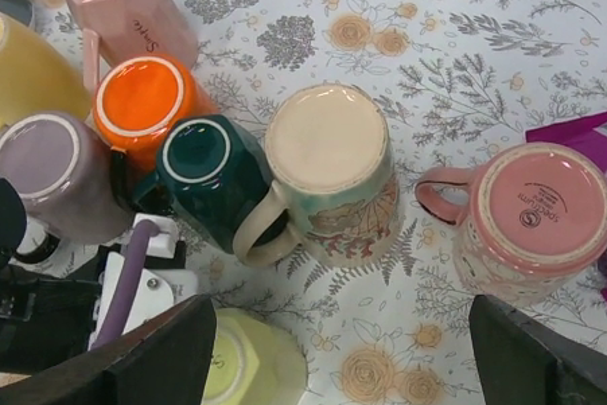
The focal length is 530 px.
Q1. Sweeping a sheet leftward across the whole view, which ends up covered last: the cream mug at 6,65 or the salmon-pink mug at 534,222? Return JSON.
A1. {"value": "the cream mug"}

Q2. From the camera's view, a person staring at the cream mug at 6,65 hears 'look at the salmon-pink mug at 534,222'. Which way do they turn, right or left? Return JSON.
A2. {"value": "right"}

Q3. If objects in the photo were listed from top to bottom, which of the cream mug at 6,65 or the salmon-pink mug at 534,222 would come later? Return JSON.
A3. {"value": "the salmon-pink mug"}

Q4. Reading the image from its top edge downward, does the salmon-pink mug at 534,222 come before the cream mug at 6,65? Return JSON.
A4. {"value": "no"}

